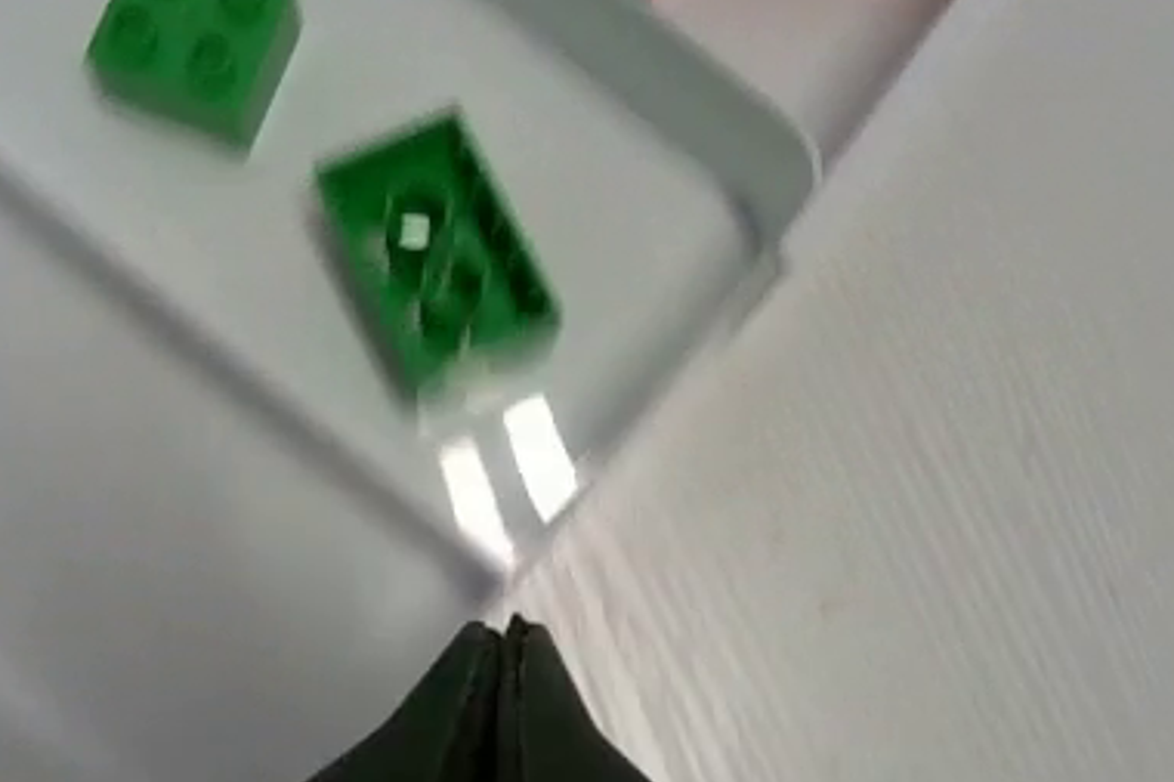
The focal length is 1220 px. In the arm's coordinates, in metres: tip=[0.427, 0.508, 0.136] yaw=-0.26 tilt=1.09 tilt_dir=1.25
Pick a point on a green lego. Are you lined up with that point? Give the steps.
Green lego: pixel (199, 26)
Going straight down, the gripper lands at: (458, 696)
Offset right in the image ≈ -0.057 m
Offset up in the image ≈ 0.132 m
Image right, in the arm's axes = (cos(yaw), sin(yaw)) = (cos(-0.26), sin(-0.26)) = (0.966, -0.257)
Image up, in the arm's axes = (-sin(yaw), cos(yaw)) = (0.257, 0.966)
Move = offset right × image right + offset up × image up = -0.057 × (0.966, -0.257) + 0.132 × (0.257, 0.966) = (-0.021, 0.142) m
Target = tip + move = (0.427, 0.508) + (-0.021, 0.142) = (0.406, 0.650) m
Distance to move = √((-0.021)² + 0.142²) = 0.144 m
Lined up (within 0.02 m)? 0.144 ≥ 0.02, so no
